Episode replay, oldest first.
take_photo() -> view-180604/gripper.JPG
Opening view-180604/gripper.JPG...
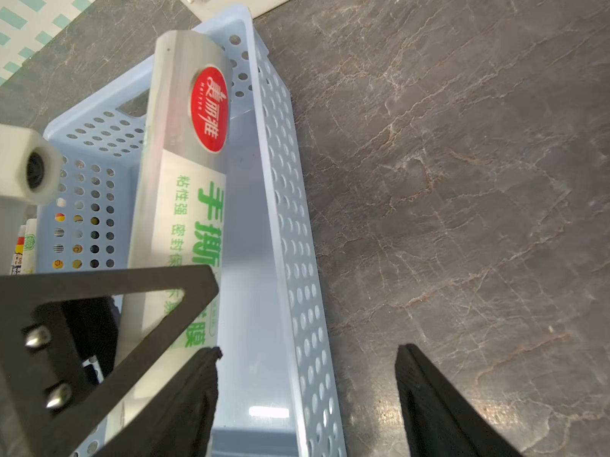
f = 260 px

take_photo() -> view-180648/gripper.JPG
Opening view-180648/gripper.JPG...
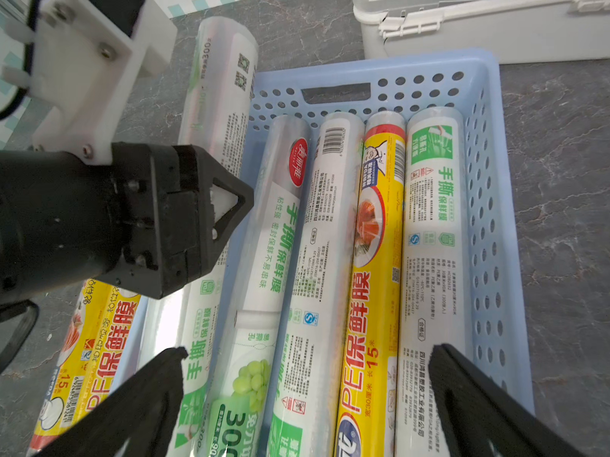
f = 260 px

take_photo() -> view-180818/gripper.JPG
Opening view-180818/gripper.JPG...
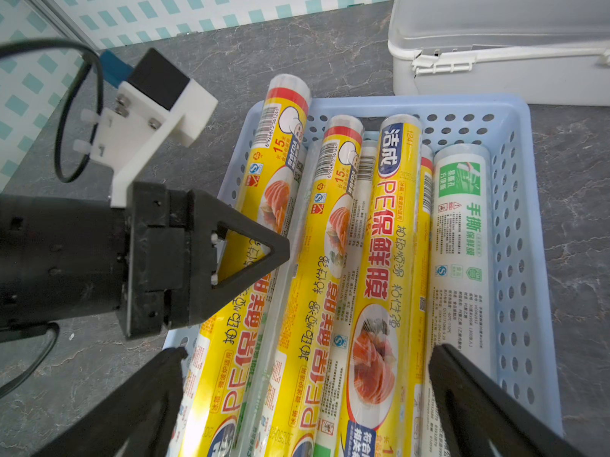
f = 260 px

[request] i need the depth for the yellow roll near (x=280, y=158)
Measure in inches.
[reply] Relative to the camera, the yellow roll near (x=280, y=158) sits at a depth of 8.2 inches.
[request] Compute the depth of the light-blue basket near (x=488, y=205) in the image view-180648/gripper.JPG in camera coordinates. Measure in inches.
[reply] The distance from the camera to the light-blue basket near (x=488, y=205) in the image view-180648/gripper.JPG is 6.8 inches.
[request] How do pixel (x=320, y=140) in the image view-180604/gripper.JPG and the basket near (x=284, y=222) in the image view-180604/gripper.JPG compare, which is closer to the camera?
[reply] Pixel (x=320, y=140) in the image view-180604/gripper.JPG and the basket near (x=284, y=222) in the image view-180604/gripper.JPG differ in depth, and the closer of them is the basket near (x=284, y=222) in the image view-180604/gripper.JPG.
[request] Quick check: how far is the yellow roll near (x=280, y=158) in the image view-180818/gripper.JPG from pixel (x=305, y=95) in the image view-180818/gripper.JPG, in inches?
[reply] Between the yellow roll near (x=280, y=158) in the image view-180818/gripper.JPG and pixel (x=305, y=95) in the image view-180818/gripper.JPG, the distance is 2.6 inches.
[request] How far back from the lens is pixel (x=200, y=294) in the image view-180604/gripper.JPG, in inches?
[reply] Pixel (x=200, y=294) in the image view-180604/gripper.JPG lies at roughly 5.2 inches from the camera.
